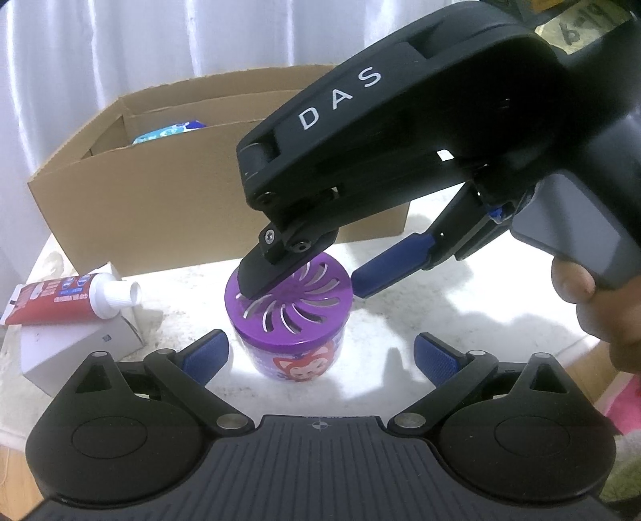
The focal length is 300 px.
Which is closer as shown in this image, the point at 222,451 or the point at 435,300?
the point at 222,451

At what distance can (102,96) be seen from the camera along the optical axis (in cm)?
38.4

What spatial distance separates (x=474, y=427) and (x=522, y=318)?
25.0 cm

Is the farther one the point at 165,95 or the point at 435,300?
the point at 165,95

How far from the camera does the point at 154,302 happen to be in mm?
230

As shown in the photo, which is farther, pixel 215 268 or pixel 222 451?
pixel 215 268

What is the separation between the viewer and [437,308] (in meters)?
0.242

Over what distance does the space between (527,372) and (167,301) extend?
25.3 centimetres

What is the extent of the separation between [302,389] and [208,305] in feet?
0.340

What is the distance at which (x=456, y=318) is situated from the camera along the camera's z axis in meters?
0.237

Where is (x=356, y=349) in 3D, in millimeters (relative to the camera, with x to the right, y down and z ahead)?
(24, 57, 215)

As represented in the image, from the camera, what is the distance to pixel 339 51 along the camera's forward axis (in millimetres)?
447

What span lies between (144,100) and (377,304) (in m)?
0.412

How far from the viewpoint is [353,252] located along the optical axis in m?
0.278

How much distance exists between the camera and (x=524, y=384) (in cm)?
6.7

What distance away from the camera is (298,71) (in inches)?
13.78

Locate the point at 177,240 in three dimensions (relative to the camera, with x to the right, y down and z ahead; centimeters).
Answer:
(-12.6, -2.7, 23.5)
